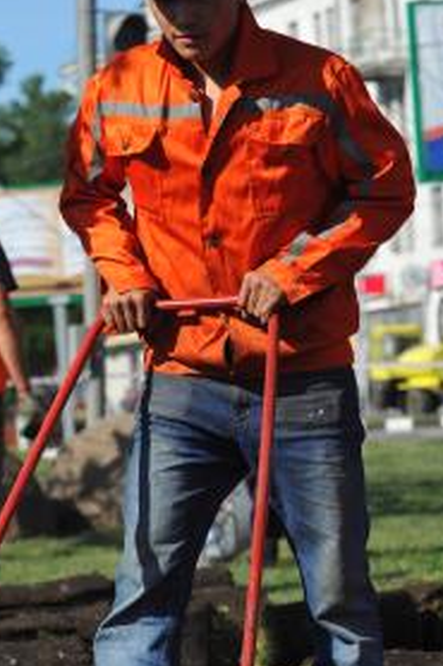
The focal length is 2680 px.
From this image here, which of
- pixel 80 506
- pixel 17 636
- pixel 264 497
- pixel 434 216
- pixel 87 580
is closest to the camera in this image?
pixel 264 497

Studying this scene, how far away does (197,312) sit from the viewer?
6296mm

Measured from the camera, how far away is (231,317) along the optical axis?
6.27m

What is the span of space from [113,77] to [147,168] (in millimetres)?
238

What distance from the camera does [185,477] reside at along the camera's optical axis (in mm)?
6385

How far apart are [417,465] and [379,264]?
51153 millimetres

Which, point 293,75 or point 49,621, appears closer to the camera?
point 293,75

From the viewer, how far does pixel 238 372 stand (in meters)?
6.34

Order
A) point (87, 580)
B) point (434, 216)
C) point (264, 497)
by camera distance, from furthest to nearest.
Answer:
point (434, 216) > point (87, 580) > point (264, 497)

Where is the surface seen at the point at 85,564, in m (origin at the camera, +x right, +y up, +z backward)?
(-0.77, -1.30, -15.06)

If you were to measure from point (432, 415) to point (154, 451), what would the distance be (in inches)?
1535

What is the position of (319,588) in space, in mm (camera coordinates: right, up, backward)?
(237, -614, -6431)

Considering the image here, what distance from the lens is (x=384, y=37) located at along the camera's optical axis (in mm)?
74695

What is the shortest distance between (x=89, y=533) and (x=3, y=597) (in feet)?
25.7

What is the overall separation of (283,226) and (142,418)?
0.58m

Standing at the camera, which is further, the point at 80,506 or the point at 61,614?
the point at 80,506

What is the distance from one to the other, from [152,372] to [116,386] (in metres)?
64.2

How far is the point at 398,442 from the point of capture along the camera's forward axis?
34.4 m

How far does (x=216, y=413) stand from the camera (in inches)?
251

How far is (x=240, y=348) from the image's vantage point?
20.6 ft

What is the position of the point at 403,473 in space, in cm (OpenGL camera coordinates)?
(167, -129, -2459)

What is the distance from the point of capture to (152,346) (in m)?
6.41

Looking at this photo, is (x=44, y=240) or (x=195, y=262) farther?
(x=44, y=240)
